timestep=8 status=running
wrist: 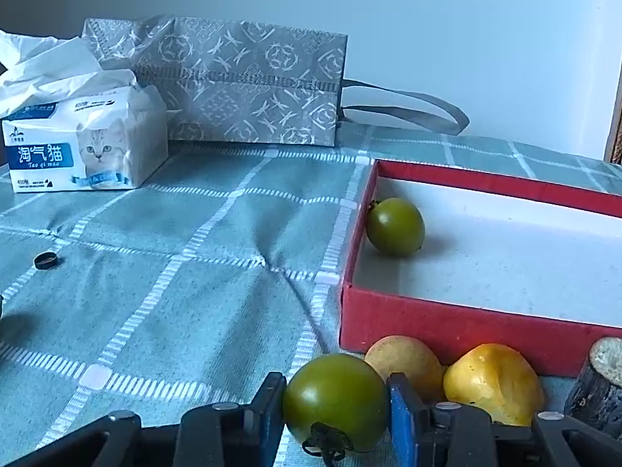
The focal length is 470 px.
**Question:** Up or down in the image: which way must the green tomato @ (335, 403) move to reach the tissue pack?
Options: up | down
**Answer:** up

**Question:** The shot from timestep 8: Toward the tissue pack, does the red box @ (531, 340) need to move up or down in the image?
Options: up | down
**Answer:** up

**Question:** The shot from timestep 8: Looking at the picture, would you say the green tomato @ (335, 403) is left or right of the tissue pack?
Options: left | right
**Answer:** right

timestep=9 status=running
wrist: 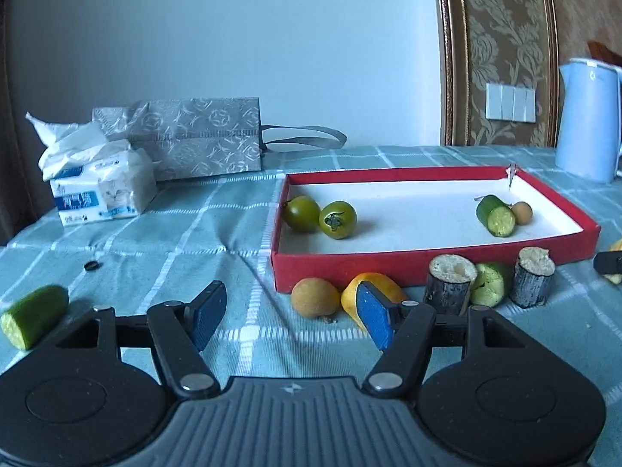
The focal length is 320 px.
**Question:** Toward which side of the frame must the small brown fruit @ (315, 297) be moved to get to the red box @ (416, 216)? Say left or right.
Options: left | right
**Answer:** right

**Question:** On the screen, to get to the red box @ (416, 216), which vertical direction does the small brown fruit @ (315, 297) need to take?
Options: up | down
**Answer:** up

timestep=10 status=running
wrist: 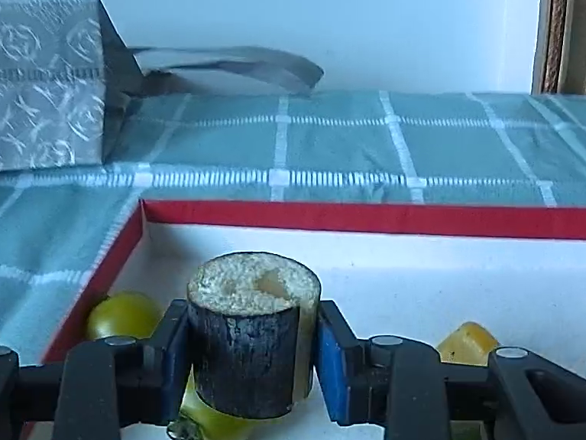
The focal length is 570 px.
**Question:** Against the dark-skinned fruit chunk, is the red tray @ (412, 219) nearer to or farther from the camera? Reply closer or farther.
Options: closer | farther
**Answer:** farther

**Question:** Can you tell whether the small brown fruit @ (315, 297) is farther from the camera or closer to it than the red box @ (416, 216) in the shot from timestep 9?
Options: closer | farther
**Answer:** closer

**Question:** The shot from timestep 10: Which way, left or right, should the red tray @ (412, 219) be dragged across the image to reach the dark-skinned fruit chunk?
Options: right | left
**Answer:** left

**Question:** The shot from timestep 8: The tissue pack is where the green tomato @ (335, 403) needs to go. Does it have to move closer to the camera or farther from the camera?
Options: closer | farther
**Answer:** farther

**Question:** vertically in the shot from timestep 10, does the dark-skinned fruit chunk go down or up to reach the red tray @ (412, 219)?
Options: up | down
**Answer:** up

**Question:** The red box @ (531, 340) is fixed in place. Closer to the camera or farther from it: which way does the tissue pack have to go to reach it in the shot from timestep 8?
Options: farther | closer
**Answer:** closer

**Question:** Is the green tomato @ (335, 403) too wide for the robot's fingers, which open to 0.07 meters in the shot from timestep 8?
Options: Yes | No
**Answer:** No

